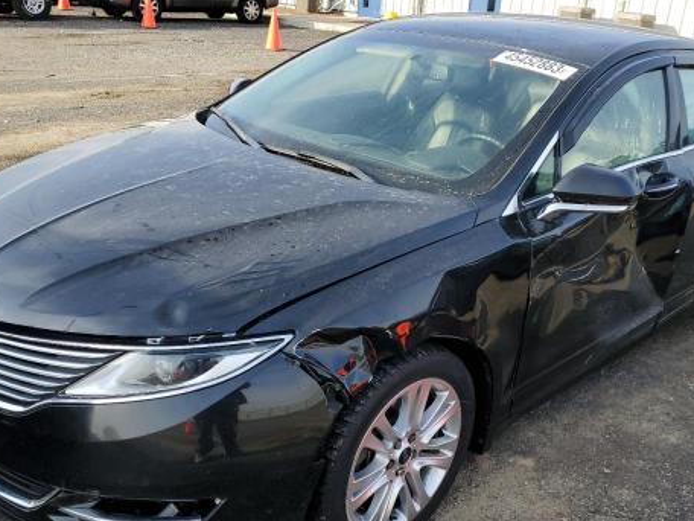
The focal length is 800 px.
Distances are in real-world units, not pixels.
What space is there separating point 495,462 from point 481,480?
0.15 metres

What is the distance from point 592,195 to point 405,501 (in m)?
1.23

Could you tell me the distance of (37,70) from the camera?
38.4ft

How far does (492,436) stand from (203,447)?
129 centimetres

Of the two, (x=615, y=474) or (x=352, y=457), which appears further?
(x=615, y=474)

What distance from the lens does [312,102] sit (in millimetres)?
3568

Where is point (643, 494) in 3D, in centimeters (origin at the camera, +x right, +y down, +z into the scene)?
(116, 91, 312)

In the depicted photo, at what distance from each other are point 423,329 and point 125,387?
89 cm

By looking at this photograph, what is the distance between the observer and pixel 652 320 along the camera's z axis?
3676mm

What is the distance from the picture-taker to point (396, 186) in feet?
9.45

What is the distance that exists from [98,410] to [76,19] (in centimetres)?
1923

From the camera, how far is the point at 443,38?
3588 mm

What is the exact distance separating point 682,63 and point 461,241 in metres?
1.87

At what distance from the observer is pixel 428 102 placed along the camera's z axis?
329cm

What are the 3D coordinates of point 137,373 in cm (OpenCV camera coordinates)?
(-54, 29, 207)

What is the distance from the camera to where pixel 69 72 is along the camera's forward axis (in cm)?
1173

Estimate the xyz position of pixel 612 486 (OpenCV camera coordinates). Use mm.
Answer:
(1049, 893, 3152)

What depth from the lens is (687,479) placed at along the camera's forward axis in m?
3.24

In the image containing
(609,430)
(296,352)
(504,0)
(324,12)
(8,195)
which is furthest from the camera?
(324,12)

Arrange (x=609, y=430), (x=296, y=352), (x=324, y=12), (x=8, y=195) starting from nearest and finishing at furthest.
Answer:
(x=296, y=352), (x=8, y=195), (x=609, y=430), (x=324, y=12)

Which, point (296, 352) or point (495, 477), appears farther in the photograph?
point (495, 477)

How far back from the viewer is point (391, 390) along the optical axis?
7.78 feet

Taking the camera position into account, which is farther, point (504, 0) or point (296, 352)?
point (504, 0)
